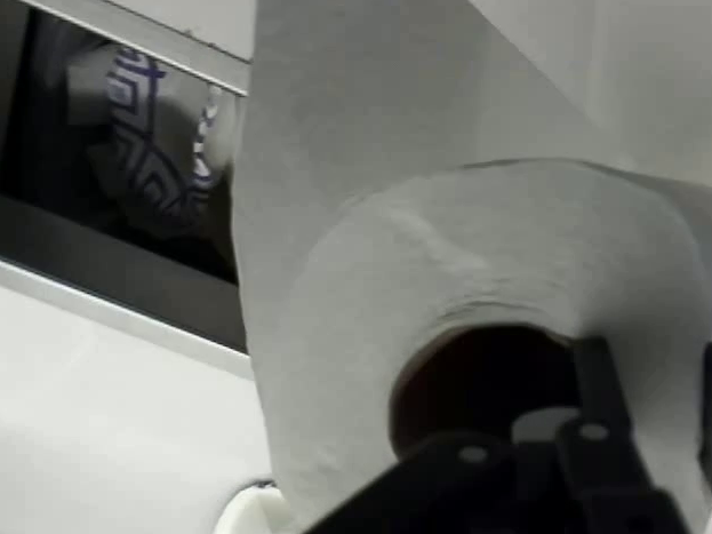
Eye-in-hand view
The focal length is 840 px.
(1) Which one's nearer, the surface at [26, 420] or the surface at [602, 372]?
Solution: surface at [602, 372]
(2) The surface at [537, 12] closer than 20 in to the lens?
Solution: Yes.
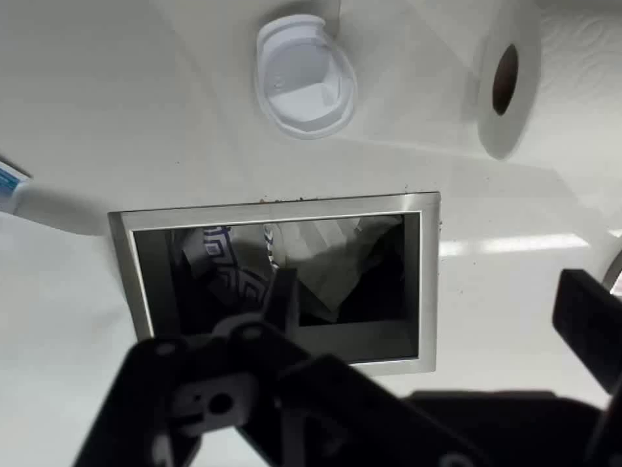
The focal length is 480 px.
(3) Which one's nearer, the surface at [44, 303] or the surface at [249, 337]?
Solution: surface at [249, 337]
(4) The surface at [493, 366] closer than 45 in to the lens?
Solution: Yes.
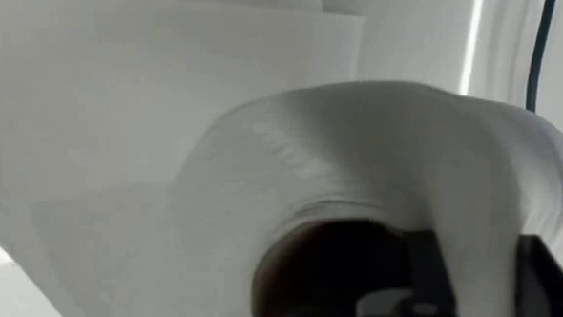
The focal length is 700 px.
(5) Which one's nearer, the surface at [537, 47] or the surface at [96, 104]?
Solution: surface at [96, 104]
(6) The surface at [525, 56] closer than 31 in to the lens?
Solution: Yes.
